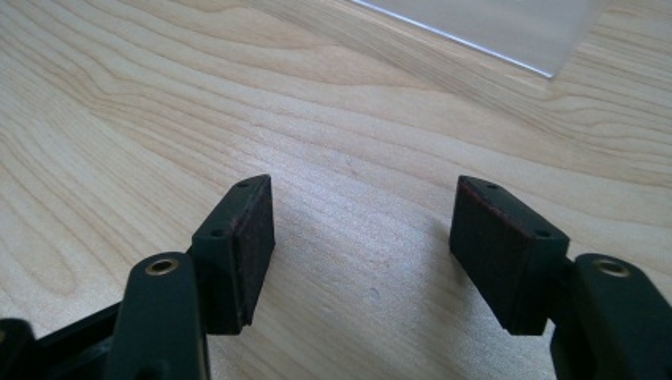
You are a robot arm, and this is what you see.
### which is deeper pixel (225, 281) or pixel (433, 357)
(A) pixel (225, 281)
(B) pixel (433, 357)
B

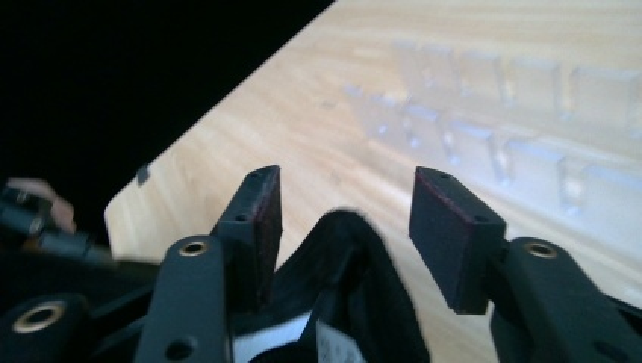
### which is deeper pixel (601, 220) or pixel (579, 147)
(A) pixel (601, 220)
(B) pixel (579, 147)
B

